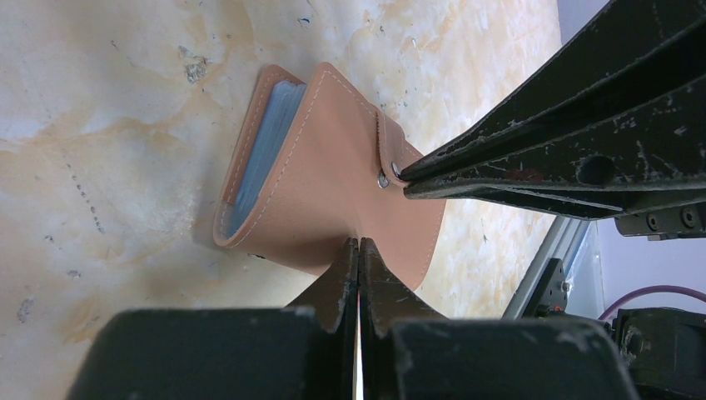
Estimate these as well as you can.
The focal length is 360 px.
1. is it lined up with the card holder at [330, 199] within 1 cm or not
no
